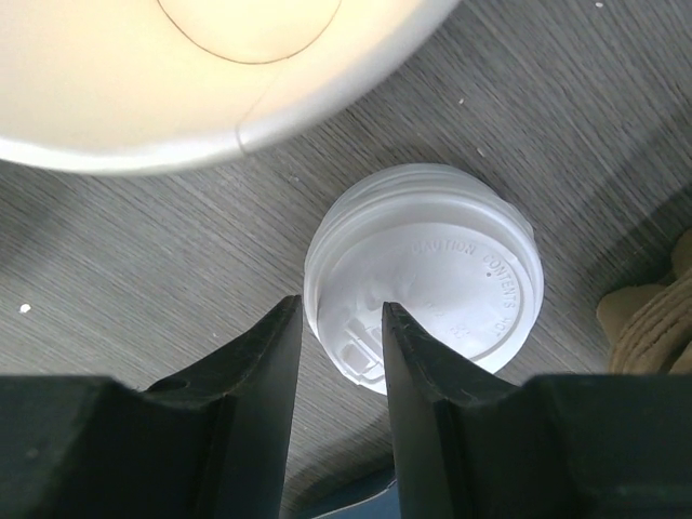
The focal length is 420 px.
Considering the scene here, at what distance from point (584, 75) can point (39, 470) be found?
19.2 centimetres

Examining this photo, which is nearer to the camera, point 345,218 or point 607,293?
point 345,218

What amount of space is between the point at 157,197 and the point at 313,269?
0.237 ft

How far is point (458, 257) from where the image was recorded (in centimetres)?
14.0

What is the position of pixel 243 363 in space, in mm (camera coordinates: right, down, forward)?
(-21, 21, 86)

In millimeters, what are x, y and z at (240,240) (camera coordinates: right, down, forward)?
(-45, -8, 178)

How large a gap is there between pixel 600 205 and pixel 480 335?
0.084 meters

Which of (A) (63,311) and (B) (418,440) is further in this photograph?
(A) (63,311)

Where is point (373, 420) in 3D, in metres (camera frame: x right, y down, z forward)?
(0.013, 0.084, 0.219)

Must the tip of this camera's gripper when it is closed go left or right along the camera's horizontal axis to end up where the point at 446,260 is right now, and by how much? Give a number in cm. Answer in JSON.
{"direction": "right", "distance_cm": 3.5}

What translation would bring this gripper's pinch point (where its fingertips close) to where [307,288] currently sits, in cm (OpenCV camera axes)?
(-1.2, -0.7, 0.5)

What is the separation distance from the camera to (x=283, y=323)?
114 millimetres

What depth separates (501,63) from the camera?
0.157m

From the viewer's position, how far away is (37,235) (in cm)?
17.2

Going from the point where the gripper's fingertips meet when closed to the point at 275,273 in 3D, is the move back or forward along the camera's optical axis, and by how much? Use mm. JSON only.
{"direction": "forward", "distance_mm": 35}

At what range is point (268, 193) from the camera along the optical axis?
0.561 feet

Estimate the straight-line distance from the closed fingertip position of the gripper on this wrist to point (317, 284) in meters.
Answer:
0.012

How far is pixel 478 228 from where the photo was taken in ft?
0.451

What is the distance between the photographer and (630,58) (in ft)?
0.522

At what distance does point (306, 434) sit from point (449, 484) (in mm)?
174

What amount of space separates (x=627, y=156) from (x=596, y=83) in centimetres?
3.4

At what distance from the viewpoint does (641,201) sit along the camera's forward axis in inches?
7.13

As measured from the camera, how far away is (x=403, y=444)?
0.091m

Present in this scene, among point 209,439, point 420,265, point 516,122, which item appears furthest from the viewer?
point 516,122

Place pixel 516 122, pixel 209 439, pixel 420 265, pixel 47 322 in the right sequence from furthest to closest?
1. pixel 47 322
2. pixel 516 122
3. pixel 420 265
4. pixel 209 439

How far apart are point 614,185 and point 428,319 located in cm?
10.4

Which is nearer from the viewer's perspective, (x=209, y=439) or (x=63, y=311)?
(x=209, y=439)
